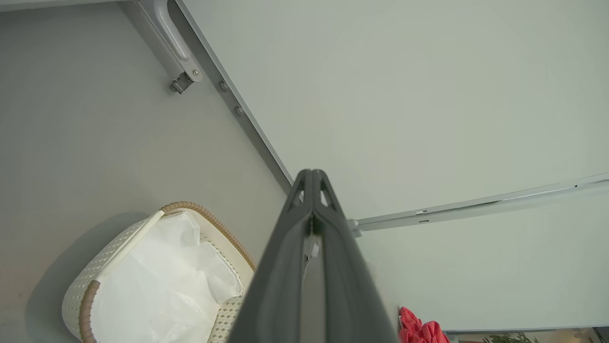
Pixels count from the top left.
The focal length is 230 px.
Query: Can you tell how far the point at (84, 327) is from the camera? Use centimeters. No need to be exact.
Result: 26cm
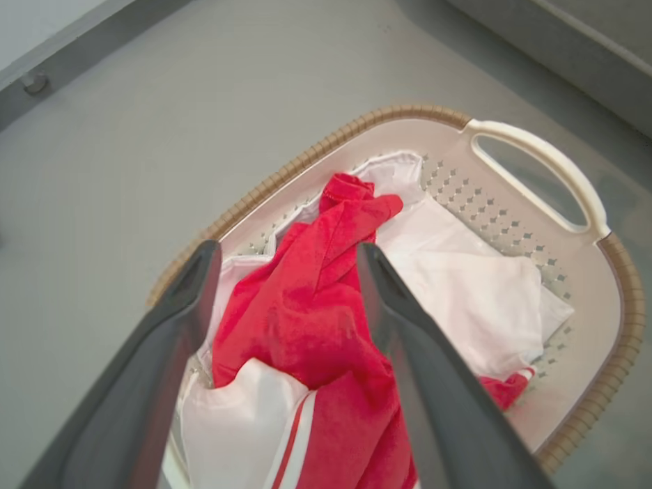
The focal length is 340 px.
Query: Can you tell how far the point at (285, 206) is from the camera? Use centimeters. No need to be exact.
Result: 33cm
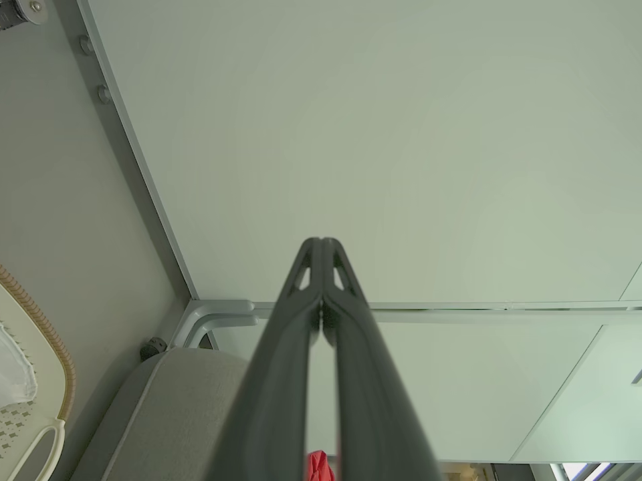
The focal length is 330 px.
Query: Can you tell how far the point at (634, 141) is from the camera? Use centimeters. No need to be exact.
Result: 61cm
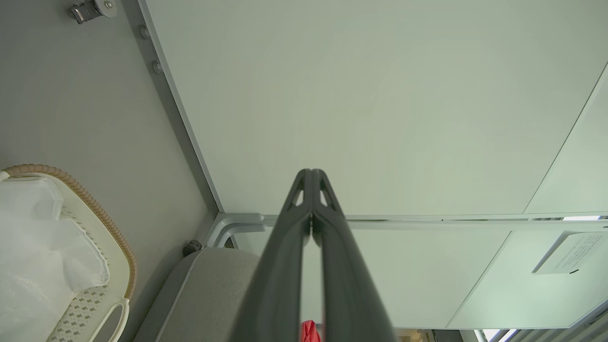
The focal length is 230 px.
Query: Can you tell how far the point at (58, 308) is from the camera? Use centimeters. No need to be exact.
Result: 36cm
